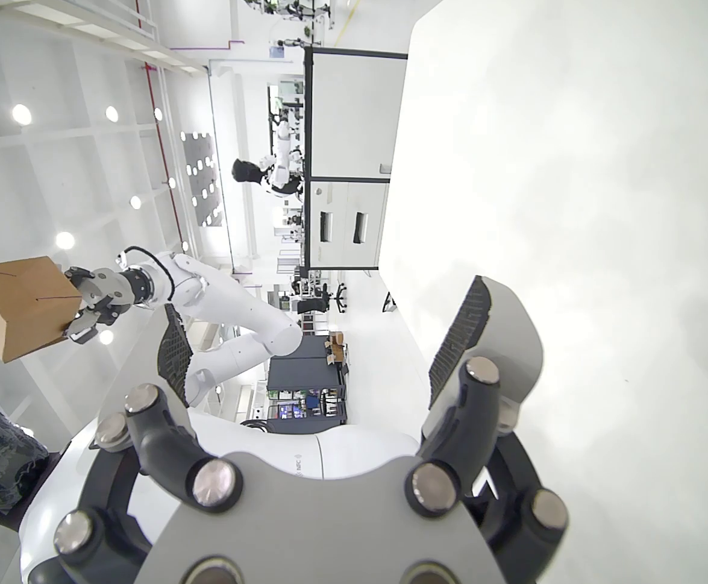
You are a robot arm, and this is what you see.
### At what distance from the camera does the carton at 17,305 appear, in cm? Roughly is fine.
26 cm

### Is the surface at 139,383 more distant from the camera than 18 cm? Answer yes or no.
No

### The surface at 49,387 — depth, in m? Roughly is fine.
3.32 m

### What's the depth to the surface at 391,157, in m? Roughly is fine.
0.93 m

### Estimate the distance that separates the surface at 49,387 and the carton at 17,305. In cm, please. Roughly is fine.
495 cm

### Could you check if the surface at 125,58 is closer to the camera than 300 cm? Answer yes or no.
No

